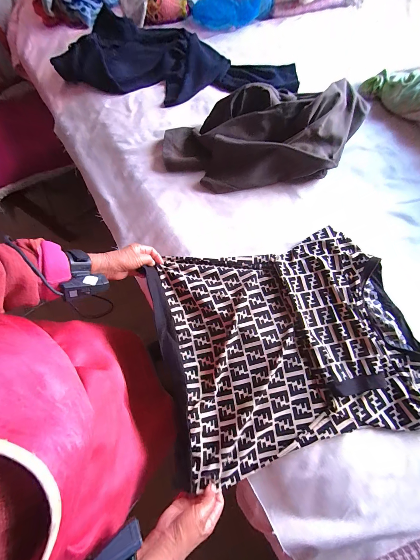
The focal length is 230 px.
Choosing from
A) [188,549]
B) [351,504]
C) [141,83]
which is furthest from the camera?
[141,83]

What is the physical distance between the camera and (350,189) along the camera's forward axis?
1.924 ft

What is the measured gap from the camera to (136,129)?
2.150 feet

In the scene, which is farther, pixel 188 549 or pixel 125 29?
pixel 125 29

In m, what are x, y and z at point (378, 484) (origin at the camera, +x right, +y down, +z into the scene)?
(0.288, 0.349, 0.388)

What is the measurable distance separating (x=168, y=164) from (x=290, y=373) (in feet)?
1.92

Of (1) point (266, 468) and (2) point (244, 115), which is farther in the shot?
(2) point (244, 115)

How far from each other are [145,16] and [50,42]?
0.36 metres

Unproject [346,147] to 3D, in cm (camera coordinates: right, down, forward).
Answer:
(37.5, -36.5, 62.4)

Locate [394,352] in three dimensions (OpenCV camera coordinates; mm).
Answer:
(373, 147, 460)

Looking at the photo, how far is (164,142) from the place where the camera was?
1.984 feet

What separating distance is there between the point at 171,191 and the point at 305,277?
1.294ft

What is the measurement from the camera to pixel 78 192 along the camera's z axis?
4.310ft

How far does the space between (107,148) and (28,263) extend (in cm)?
48.1

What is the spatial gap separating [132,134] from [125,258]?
43.3 cm

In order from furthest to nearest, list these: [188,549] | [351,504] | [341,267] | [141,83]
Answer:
[141,83] > [341,267] > [351,504] > [188,549]

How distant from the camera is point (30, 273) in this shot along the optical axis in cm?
33.3

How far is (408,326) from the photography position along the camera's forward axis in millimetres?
489

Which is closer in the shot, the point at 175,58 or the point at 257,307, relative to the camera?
the point at 257,307

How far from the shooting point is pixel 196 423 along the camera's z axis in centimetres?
41.3

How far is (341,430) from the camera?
1.332 ft

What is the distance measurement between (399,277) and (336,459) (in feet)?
1.32

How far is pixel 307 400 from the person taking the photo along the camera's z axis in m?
0.42
